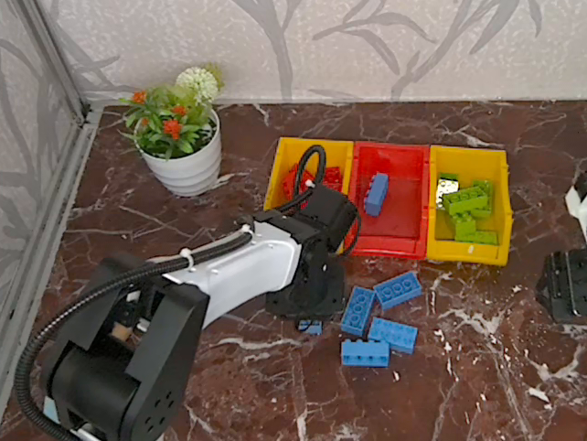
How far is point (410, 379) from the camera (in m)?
0.911
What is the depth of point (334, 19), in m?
1.135
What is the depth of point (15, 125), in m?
1.081
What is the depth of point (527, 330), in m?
0.952
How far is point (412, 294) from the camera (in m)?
0.971
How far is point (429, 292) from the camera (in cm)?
99.3
